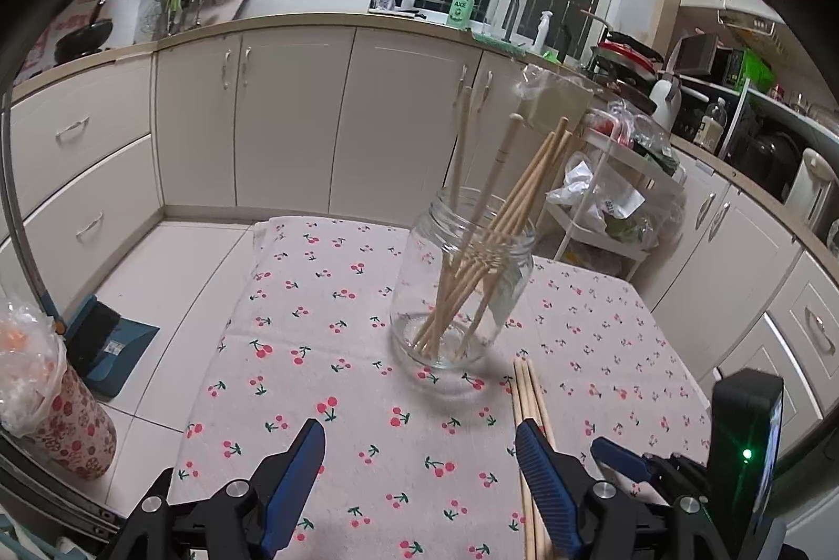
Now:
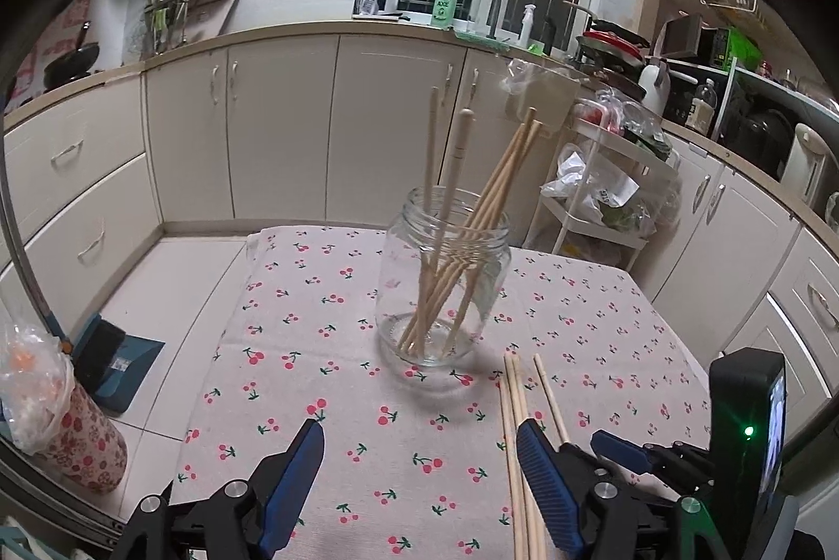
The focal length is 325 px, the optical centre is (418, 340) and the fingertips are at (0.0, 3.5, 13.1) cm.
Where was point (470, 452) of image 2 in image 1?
[481, 457]
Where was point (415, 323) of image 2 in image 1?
[431, 324]
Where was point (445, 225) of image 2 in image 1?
[474, 227]
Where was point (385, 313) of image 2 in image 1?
[398, 312]
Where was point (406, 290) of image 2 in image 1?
[419, 290]
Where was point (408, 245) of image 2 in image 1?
[429, 243]
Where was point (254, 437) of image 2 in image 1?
[260, 434]
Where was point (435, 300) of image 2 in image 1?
[453, 302]
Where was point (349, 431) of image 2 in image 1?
[360, 431]
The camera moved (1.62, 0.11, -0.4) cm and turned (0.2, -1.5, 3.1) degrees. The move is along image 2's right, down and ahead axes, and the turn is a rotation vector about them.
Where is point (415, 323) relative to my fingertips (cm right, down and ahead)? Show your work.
Same point in image 1: (431, 324)
Lens distortion: small
Corrected for the turn = (431, 324) rotated by (-0.2, 1.5, -3.1) degrees = (439, 324)
Parallax in x = 439 - 415 = 24 px
Pixels from centre = 439 - 418 = 21 px
Depth = (focal length × move right - pixels from centre × move ahead) / parallax = (325 × 1.62 - 21 × (-0.4)) / 24 = (526.5 - (-8.4)) / 24 = 534.9 / 24 = 22.3 cm
Right of the camera = (x - centre x) × depth / focal length = (415 - 418) × 22.3 / 325 = -0.2 cm
Down from the camera = (y - centre y) × depth / focal length = (323 - 340) × 22.3 / 325 = -1.2 cm
Offset = (right, down, depth) - fingertips = (-0.2, -1.2, 22.3) - (0.0, 3.5, 13.1) = (-0.2, -4.7, 9.2) cm
Is that point where the fingertips would close? no
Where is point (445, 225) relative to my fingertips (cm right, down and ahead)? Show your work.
Same point in image 1: (474, 227)
Lens distortion: small
Corrected for the turn = (474, 227) rotated by (-0.2, 1.5, -3.1) degrees = (477, 225)
Parallax in x = 477 - 445 = 32 px
Pixels from centre = 477 - 418 = 59 px
Depth = (focal length × move right - pixels from centre × move ahead) / parallax = (325 × 1.62 - 59 × (-0.4)) / 32 = (526.5 - (-23.6)) / 32 = 550.1 / 32 = 17.2 cm
Right of the camera ≈ 1.5 cm
Down from the camera ≈ -6.4 cm
Offset = (right, down, depth) - fingertips = (1.5, -6.4, 17.2) - (0.0, 3.5, 13.1) = (1.5, -9.9, 4.1) cm
Is that point where the fingertips would close? no
